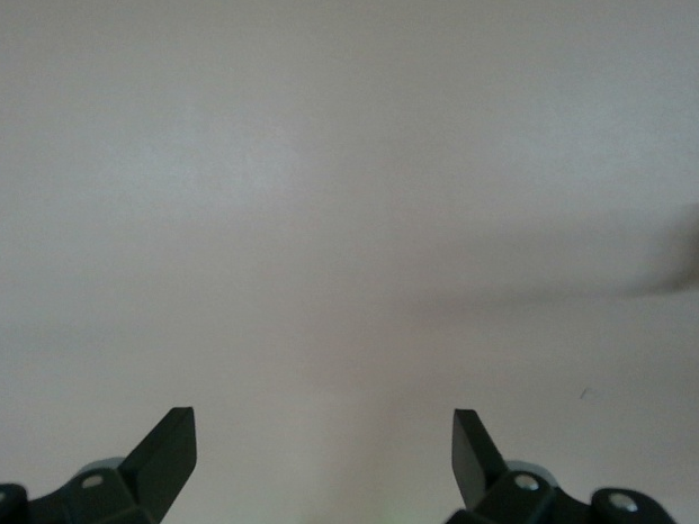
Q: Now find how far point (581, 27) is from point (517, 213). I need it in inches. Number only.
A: 9.6
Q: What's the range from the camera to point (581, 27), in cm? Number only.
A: 55.4
